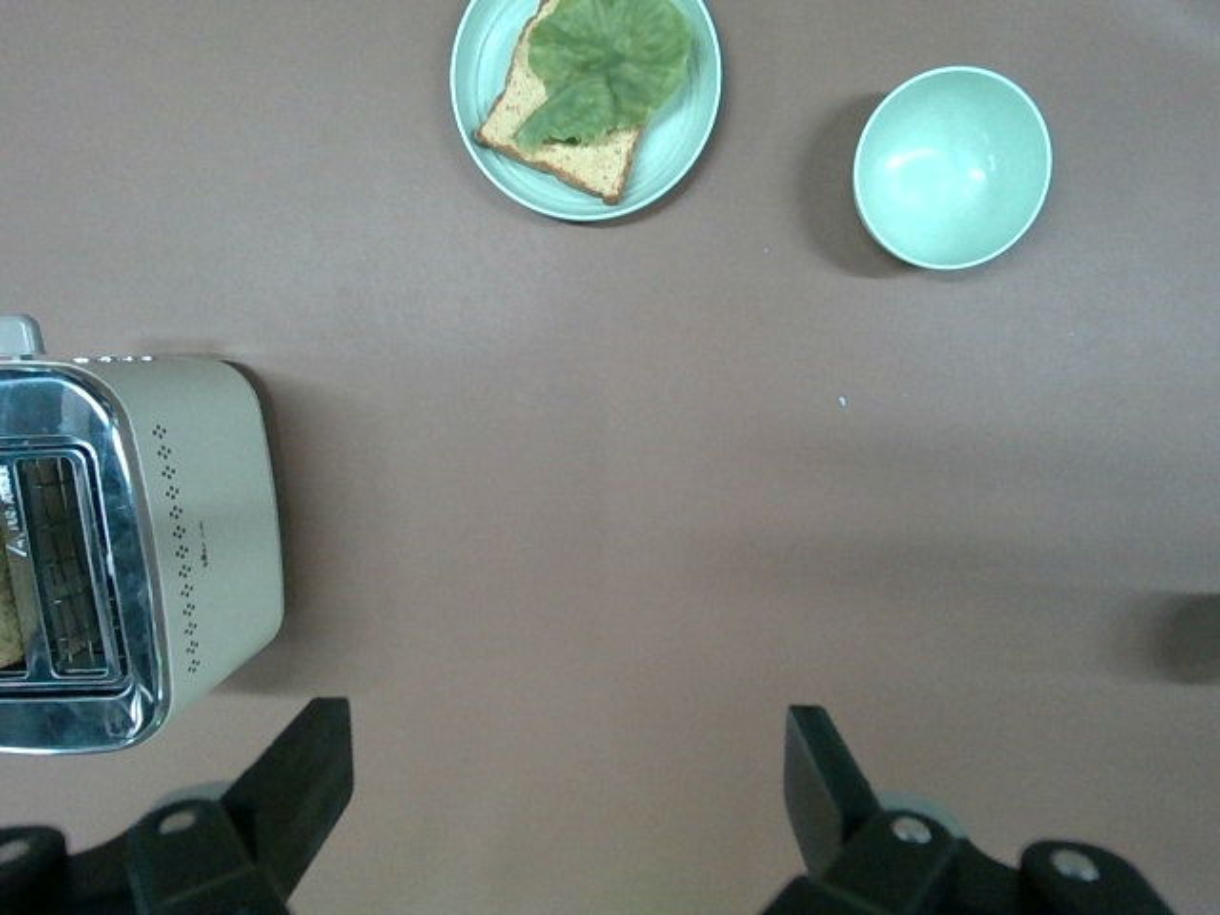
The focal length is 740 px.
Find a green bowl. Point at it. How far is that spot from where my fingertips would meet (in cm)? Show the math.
Where the fingertips would meet: at (569, 745), depth ≈ 16.4 cm
Green bowl: at (950, 180), depth ≈ 54.7 cm
Forward = object depth − fingertip depth = 54.7 − 16.4 = 38.3 cm
Right of the fingertips ≈ 26.0 cm
Down from the fingertips ≈ -27.5 cm
Distance = √(forward² + right² + down²) = √(38.3² + 26.0² + (-27.5)²) = 53.8 cm
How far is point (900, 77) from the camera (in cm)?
54.9
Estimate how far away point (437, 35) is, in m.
0.556
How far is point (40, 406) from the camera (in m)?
0.434
